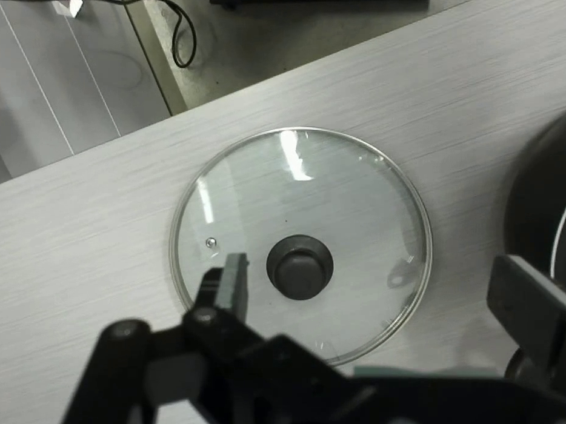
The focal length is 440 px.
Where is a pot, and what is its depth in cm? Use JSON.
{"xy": [543, 193], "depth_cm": 32.3}
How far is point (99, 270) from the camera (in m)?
0.457
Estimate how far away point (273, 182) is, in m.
0.420
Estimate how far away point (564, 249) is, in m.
0.402
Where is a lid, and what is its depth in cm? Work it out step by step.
Position in the image: (312, 193)
Edges: (186, 190), (427, 282)
Size in the image = √((427 − 186)² + (282 − 190)²) = 258 px
Physical size ≈ 25.3 cm
Depth = focal length × physical size / size in the image = 440 × 25.3 / 258 = 43.1 cm
